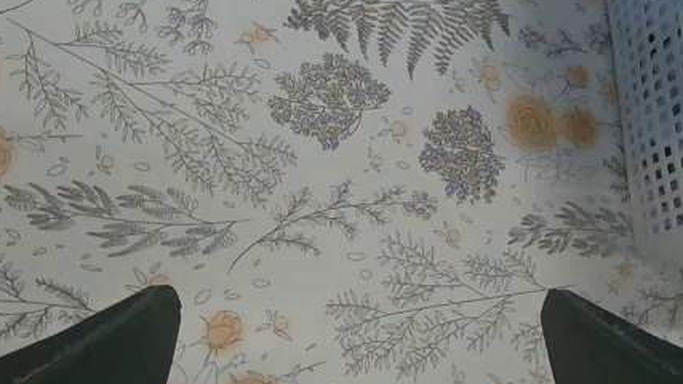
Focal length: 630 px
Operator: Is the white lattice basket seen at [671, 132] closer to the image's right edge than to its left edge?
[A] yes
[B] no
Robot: [A] yes
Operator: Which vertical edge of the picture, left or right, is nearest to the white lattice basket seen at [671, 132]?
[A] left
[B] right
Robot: [B] right
